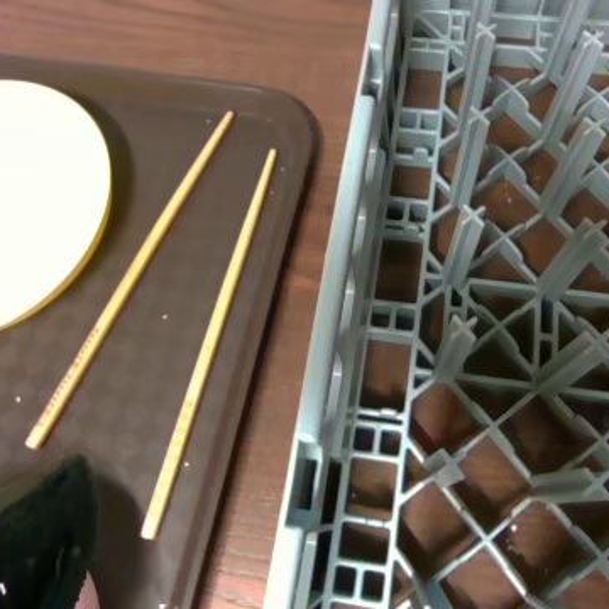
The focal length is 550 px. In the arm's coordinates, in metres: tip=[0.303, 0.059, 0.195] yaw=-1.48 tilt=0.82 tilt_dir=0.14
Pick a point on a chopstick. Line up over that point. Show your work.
Chopstick: pixel (54, 406)
Spot straight below the gripper: (378, 520)
Gap right in the image ≈ -0.183 m
Gap up in the image ≈ 0.060 m
Image right, in the arm's axes = (cos(yaw), sin(yaw)) = (cos(-1.48), sin(-1.48)) = (0.091, -0.996)
Image up, in the arm's axes = (-sin(yaw), cos(yaw)) = (0.996, 0.091)
Move = gap right × image right + gap up × image up = -0.183 × (0.091, -0.996) + 0.060 × (0.996, 0.091) = (0.043, 0.188) m
Goal = tip + move = (0.303, 0.059) + (0.043, 0.188) = (0.346, 0.247) m
Length of the move = √(0.043² + 0.188²) = 0.193 m
Lined up already (within 0.02 m)? 0.193 ≥ 0.02, so no
